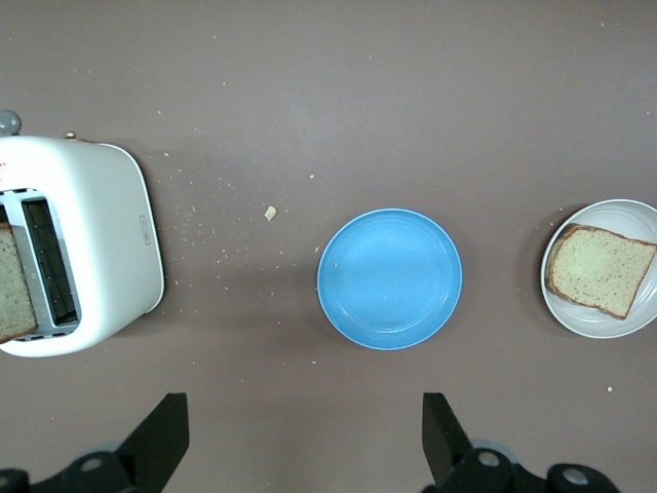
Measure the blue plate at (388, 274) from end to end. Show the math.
Actual span ~ 19.7 cm
Opposite edges: (317, 279), (461, 279)
Span in pixels = 461 - 317 = 144 px
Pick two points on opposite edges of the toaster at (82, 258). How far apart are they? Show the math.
Actual span ~ 22.1 cm
Opposite edges: (82, 141), (82, 348)
Span in pixels = 348 - 141 = 207 px
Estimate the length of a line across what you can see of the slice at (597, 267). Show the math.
Actual span ~ 10.6 cm
Opposite edges: (584, 305), (610, 233)
Span in pixels = sqrt((610 - 584)**2 + (305 - 233)**2) = 77 px
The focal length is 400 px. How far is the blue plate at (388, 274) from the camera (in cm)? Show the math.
Distance = focal length * actual span / span in pixels = 400 * 19.7 / 144 = 54.7 cm
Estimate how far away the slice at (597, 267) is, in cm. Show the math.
Distance = focal length * actual span / span in pixels = 400 * 10.6 / 77 = 55.1 cm
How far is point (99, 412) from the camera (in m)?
0.592
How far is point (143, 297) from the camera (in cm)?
49.1
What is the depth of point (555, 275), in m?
0.549
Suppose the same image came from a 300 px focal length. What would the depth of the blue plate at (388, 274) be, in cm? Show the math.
Distance = focal length * actual span / span in pixels = 300 * 19.7 / 144 = 41.0 cm
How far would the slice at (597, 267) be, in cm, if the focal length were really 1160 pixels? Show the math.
Distance = focal length * actual span / span in pixels = 1160 * 10.6 / 77 = 159.7 cm
